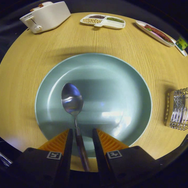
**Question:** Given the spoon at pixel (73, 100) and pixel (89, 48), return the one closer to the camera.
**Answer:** spoon at pixel (73, 100)

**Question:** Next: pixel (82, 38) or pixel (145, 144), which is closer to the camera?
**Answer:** pixel (145, 144)

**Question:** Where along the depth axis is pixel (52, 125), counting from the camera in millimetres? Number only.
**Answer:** 134

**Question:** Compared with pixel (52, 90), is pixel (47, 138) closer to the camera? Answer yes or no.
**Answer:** Yes

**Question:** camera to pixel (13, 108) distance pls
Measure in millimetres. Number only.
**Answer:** 149

